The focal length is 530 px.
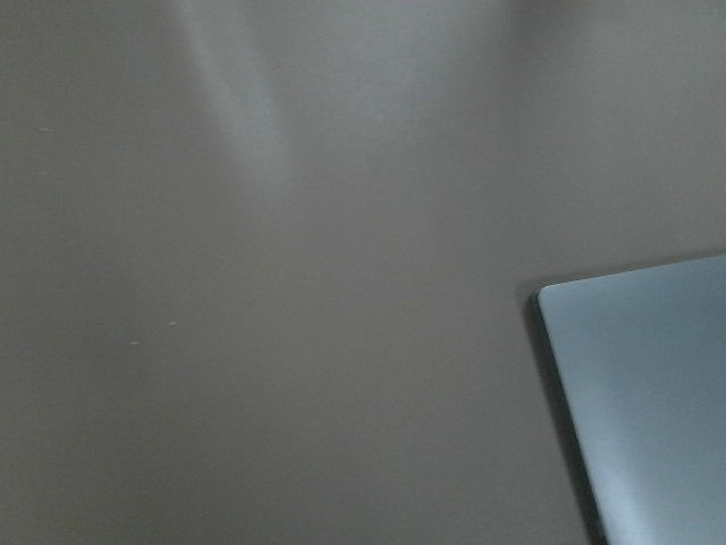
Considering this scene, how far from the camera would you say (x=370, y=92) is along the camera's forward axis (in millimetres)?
387

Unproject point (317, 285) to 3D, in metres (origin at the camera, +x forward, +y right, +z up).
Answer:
(0.348, -0.031, -0.007)

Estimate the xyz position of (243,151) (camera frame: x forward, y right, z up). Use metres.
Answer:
(0.357, -0.081, 0.084)

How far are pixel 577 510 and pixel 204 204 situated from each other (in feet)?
1.046

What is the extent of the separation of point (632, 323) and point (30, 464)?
0.396 m

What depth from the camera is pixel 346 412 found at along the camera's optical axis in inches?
13.15

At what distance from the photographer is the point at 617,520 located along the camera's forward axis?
13.75 inches

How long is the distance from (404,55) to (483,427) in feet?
0.909

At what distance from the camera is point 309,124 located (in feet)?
1.220

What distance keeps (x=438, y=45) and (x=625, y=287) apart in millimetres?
231

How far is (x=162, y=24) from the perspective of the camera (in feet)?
1.197

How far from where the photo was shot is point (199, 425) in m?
0.315

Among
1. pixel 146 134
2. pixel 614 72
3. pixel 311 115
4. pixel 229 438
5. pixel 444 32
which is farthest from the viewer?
pixel 614 72

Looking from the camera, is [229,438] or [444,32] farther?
[444,32]

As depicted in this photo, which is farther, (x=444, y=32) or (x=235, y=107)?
(x=444, y=32)

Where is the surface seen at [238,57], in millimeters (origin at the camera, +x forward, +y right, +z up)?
(372, -88, 154)

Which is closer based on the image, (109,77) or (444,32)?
(109,77)

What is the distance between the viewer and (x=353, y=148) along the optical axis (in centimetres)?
37.5

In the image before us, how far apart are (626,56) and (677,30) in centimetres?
6.7

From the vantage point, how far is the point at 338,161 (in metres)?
0.370

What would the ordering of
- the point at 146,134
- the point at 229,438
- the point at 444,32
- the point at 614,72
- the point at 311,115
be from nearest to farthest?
the point at 229,438 → the point at 146,134 → the point at 311,115 → the point at 444,32 → the point at 614,72

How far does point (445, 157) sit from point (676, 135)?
0.686ft

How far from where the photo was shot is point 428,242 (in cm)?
37.1
